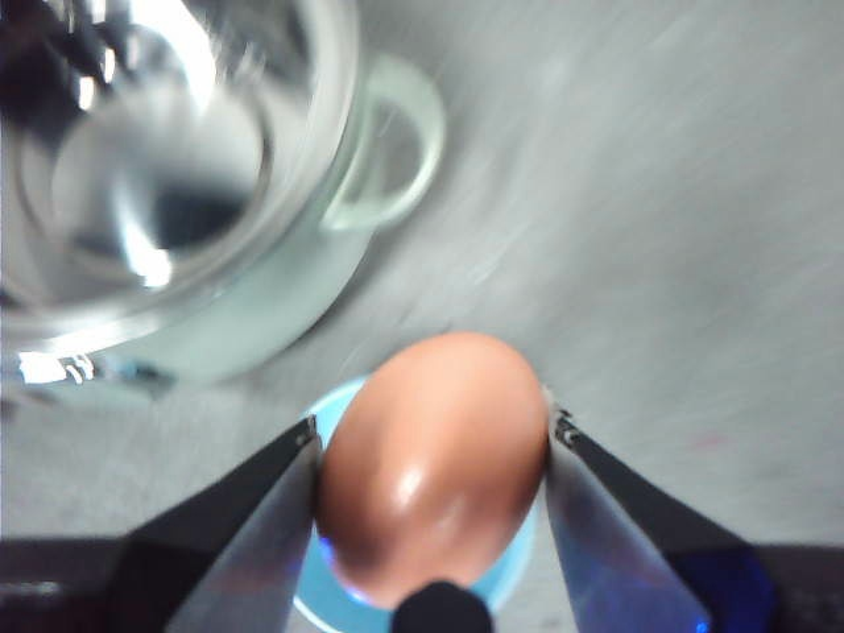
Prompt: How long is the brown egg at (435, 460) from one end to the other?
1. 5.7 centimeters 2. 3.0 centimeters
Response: 1

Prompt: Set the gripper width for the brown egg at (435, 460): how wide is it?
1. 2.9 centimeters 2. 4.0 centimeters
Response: 2

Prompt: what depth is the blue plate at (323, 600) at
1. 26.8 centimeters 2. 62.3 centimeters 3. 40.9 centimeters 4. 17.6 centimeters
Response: 1

